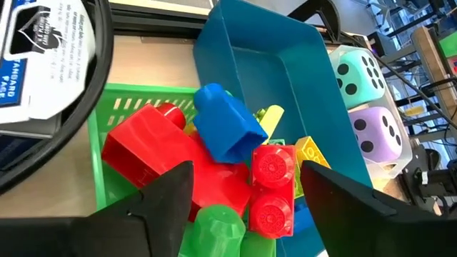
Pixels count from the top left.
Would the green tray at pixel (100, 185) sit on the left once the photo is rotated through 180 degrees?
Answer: no
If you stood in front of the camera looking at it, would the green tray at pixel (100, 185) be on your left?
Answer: no
